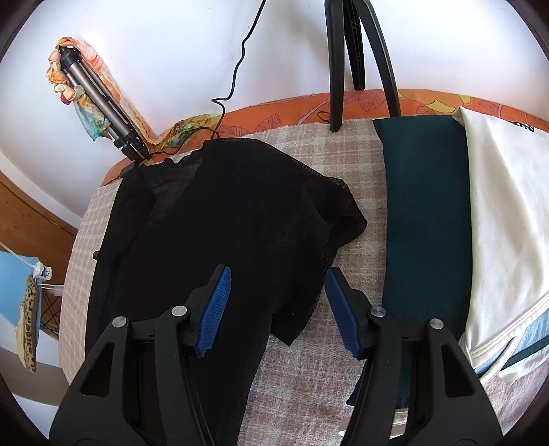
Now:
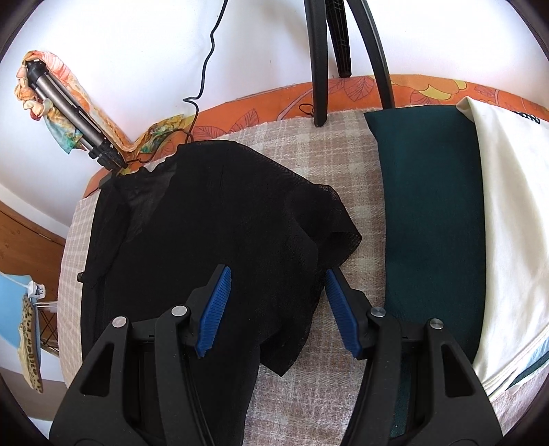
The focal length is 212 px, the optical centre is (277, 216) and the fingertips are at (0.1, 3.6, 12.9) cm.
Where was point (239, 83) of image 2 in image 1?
[264, 89]
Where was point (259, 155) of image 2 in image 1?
[281, 152]
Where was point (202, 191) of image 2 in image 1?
[228, 180]
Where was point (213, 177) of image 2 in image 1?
[239, 169]
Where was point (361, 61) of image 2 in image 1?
[373, 76]
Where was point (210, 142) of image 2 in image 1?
[236, 139]
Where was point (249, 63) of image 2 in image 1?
[274, 72]
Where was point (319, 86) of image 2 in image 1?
[336, 95]
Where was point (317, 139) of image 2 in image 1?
[332, 142]
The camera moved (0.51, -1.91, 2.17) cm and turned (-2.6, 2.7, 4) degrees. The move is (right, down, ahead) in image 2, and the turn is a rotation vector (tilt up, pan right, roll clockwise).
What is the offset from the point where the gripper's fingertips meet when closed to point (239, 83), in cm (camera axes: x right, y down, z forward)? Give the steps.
In image 1: (264, 89)
Lens distortion: too large to triangulate
Depth by eye ≈ 23.8 cm
Right of the camera ≈ -5.0 cm
Down from the camera ≈ -17.8 cm
From the fingertips = (right, down, depth) - fingertips = (-5.0, -17.8, 23.8) - (0.1, 3.6, 12.9) = (-5.1, -21.4, 10.9) cm
Would closing now pinch that exact spot? no
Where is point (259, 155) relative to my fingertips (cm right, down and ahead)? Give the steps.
In image 1: (281, 152)
Lens distortion: small
With the camera's turn undone = (281, 152) rotated by (2.6, -2.7, -4) degrees = (266, 142)
Disparity in y = 142 - 155 = -13 px
Pixels from centre = 142 - 216 = -74 px
Depth = (focal length · move down - pixels from centre · move ahead) / disparity = (212 · (-1.91) - (-74) · 2.17) / (-13) = (-404.92 - (-160.58)) / (-13) = -244.34 / (-13) = 18.8 cm
Right of the camera ≈ -1.6 cm
Down from the camera ≈ -5.6 cm
From the fingertips = (right, down, depth) - fingertips = (-1.6, -5.6, 18.8) - (0.1, 3.6, 12.9) = (-1.7, -9.2, 5.9) cm
Would closing now pinch that exact spot? no
